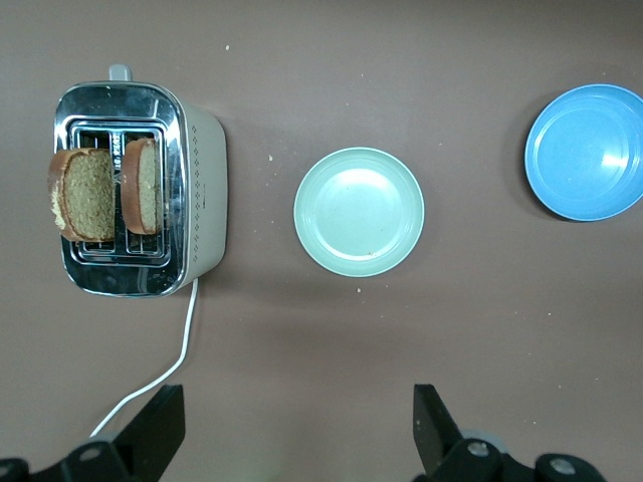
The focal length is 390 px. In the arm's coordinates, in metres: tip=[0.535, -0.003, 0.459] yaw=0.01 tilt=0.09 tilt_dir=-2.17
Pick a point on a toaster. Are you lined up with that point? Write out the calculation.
Toaster: pixel (113, 112)
Where the gripper would land: (333, 236)
Gap right in the image: about -0.237 m
Gap up in the image: about 0.167 m
Image right, in the arm's axes = (cos(yaw), sin(yaw)) = (cos(0.01), sin(0.01)) = (1.000, 0.010)
Image up, in the arm's axes = (-sin(yaw), cos(yaw)) = (-0.010, 1.000)
Move = gap right * image right + gap up * image up = -0.237 * (1.000, 0.010) + 0.167 * (-0.010, 1.000) = (-0.239, 0.165) m
Target = tip + move = (0.535, -0.003) + (-0.239, 0.165) = (0.296, 0.162) m
Length of the move = sqrt((-0.239)^2 + 0.165^2) = 0.290 m
Lined up (within 0.02 m)? 0.290 >= 0.02, so no
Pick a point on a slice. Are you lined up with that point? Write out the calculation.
Slice: pixel (81, 173)
Where the gripper would land: (333, 236)
Gap right in the image: about -0.267 m
Gap up in the image: about 0.102 m
Image right, in the arm's axes = (cos(yaw), sin(yaw)) = (cos(0.01), sin(0.01)) = (1.000, 0.010)
Image up, in the arm's axes = (-sin(yaw), cos(yaw)) = (-0.010, 1.000)
Move = gap right * image right + gap up * image up = -0.267 * (1.000, 0.010) + 0.102 * (-0.010, 1.000) = (-0.268, 0.099) m
Target = tip + move = (0.535, -0.003) + (-0.268, 0.099) = (0.267, 0.096) m
Length of the move = sqrt((-0.268)^2 + 0.099^2) = 0.286 m
Lined up (within 0.02 m)? 0.286 >= 0.02, so no
